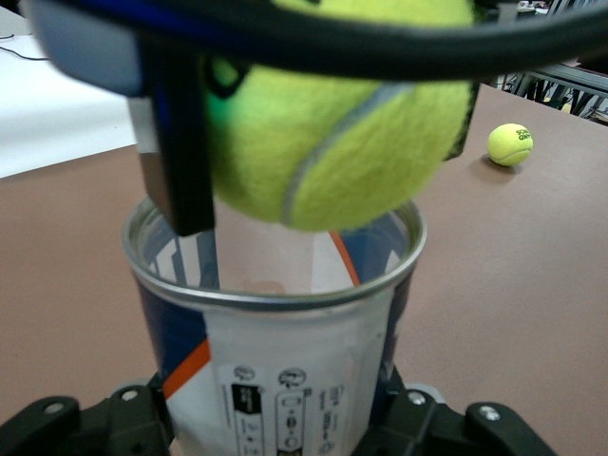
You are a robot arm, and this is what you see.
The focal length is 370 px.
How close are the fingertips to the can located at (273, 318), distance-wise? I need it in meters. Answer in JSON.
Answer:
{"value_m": 0.099}
